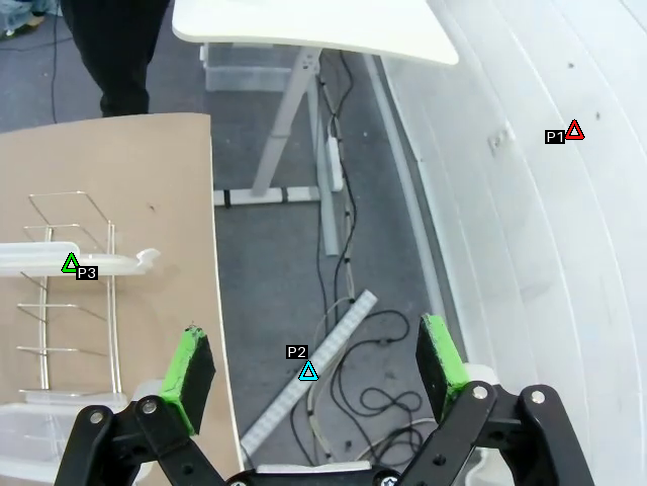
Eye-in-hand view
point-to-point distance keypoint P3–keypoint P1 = 1.0 m
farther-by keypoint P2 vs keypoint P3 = 1.1 m
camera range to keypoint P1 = 0.7 m
